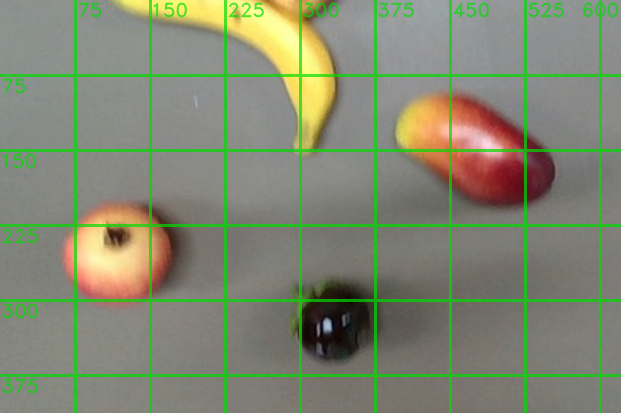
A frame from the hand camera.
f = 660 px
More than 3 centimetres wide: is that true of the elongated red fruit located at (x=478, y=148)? Yes
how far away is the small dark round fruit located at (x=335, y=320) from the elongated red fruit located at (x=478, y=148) 17.2 centimetres
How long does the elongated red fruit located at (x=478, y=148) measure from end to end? 11.8 centimetres
